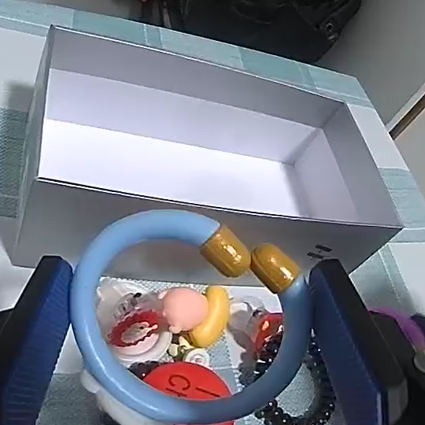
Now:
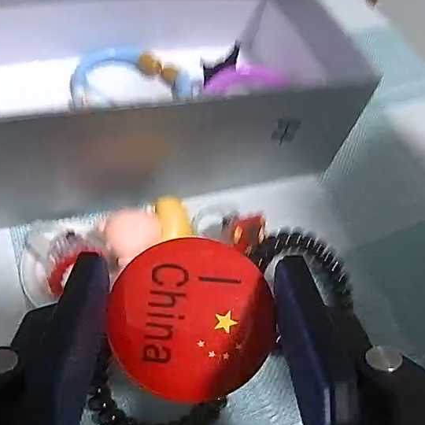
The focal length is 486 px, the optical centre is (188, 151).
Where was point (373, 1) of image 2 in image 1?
[395, 137]
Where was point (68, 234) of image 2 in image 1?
[135, 295]
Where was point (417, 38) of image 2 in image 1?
[423, 175]
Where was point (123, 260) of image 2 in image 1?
[175, 328]
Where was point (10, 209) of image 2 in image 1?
hidden
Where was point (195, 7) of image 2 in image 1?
[262, 122]
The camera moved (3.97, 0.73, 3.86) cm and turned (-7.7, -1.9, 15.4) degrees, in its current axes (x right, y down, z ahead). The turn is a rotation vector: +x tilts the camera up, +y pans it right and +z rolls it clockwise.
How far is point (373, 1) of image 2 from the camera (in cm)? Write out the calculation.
In image 1: (395, 137)
Lens distortion: too large to triangulate
Depth by eye ≈ 48.9 cm
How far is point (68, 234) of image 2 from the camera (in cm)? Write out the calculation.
In image 1: (135, 295)
Lens distortion: too large to triangulate
Depth by eye ≈ 16.4 cm
